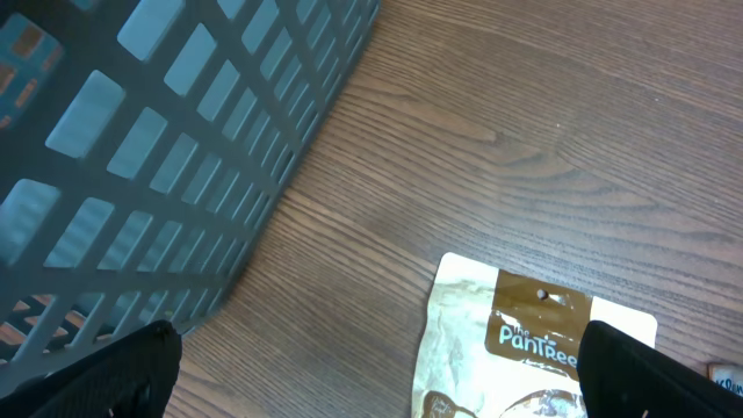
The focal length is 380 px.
Q: Moving the grey basket at column 168, row 94 which way, right or left, would make it less off-centre in the picture?
A: Right
Q: Which answer, left or right, is the mistaken side of the gripper where the brown-and-cream Pantree snack pouch at column 509, row 319 sits in the camera view?
A: Left
